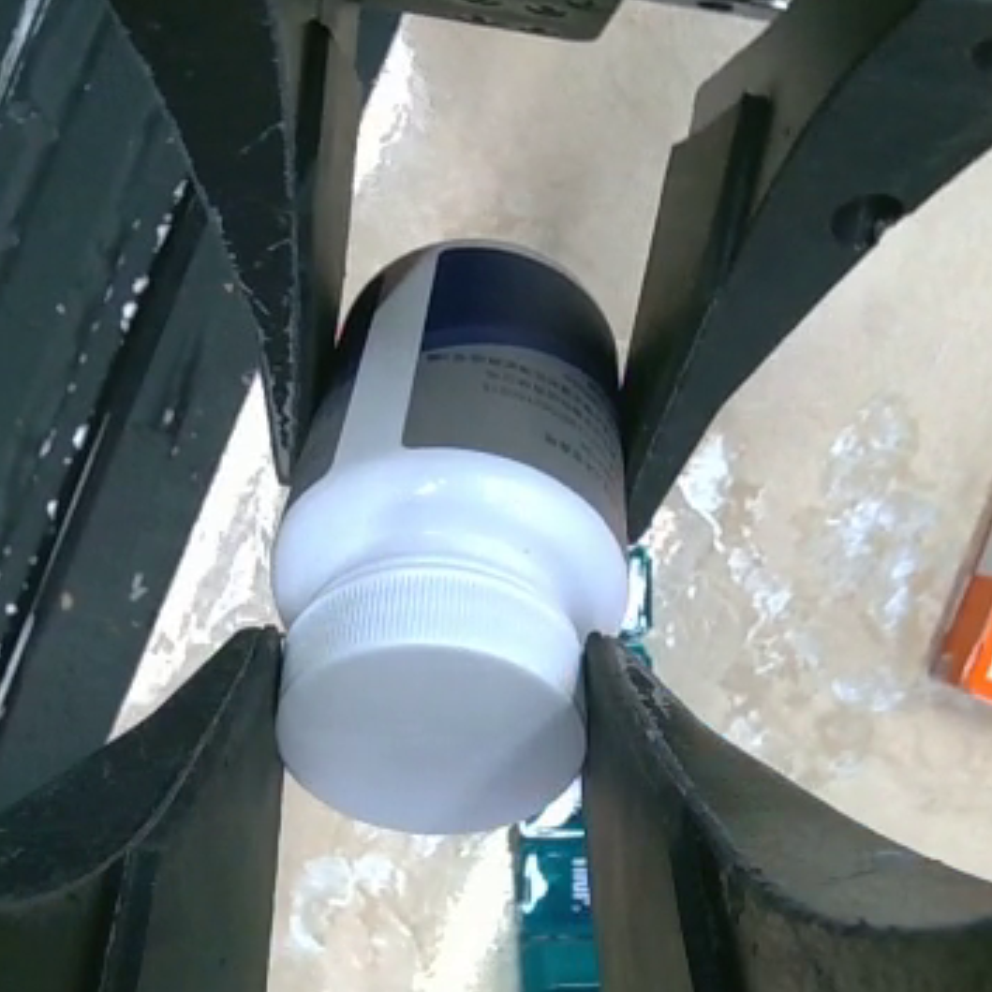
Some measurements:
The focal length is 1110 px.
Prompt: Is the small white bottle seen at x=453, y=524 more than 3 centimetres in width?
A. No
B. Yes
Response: B.

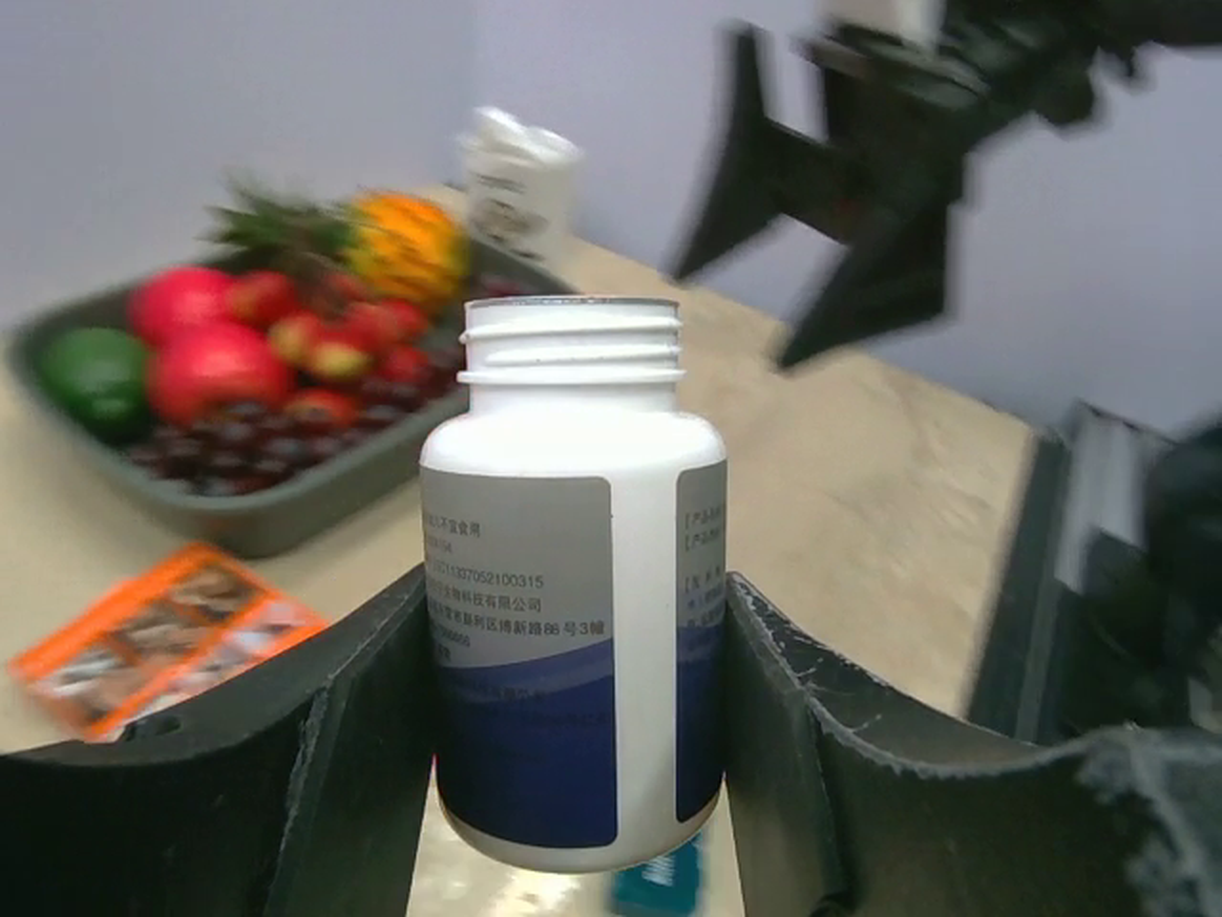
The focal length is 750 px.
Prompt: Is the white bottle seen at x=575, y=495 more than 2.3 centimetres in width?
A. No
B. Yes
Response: B.

